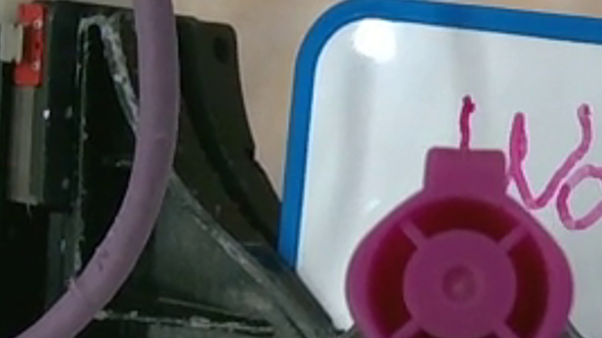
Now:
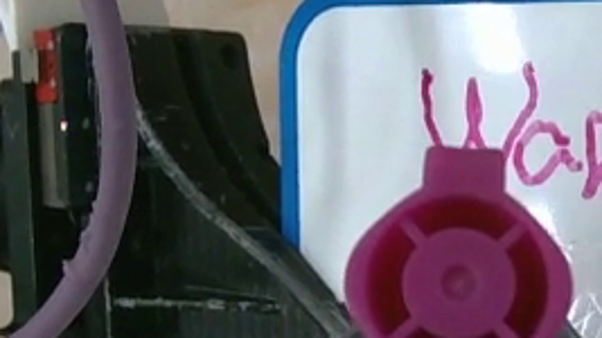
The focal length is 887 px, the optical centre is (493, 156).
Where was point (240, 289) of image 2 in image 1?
[227, 307]
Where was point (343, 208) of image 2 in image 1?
[352, 230]
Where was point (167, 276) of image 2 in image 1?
[139, 287]
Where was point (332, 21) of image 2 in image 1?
[364, 33]
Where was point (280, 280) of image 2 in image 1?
[277, 302]
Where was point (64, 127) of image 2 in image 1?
[46, 115]
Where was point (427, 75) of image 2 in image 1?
[468, 103]
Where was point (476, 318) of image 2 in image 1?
on the gripper
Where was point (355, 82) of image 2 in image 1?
[383, 100]
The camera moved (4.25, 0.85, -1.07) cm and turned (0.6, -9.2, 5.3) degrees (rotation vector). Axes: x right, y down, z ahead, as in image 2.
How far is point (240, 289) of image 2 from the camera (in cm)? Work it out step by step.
Match in image 1: (227, 307)
Lens distortion: small
Without the rotation = (227, 307) rotated by (-0.6, 9.2, -5.3) degrees = (391, 328)
Parallax in x = 391 - 240 = 151 px
Pixels from centre = 391 - 493 = -102 px
Depth = (focal length * move right - pixels from centre * move ahead) / parallax = (887 * 4.25 - (-102) * (-1.07)) / 151 = (3769.75 - 109.14) / 151 = 3660.61 / 151 = 24.2 cm
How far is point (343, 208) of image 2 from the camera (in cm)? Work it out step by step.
Match in image 1: (352, 230)
Lens distortion: small
Without the rotation = (352, 230) rotated by (-0.6, 9.2, -5.3) degrees = (503, 244)
Parallax in x = 503 - 343 = 160 px
Pixels from centre = 503 - 493 = 10 px
Depth = (focal length * move right - pixels from centre * move ahead) / parallax = (887 * 4.25 - 10 * (-1.07)) / 160 = (3769.75 - (-10.7)) / 160 = 3780.45 / 160 = 23.6 cm
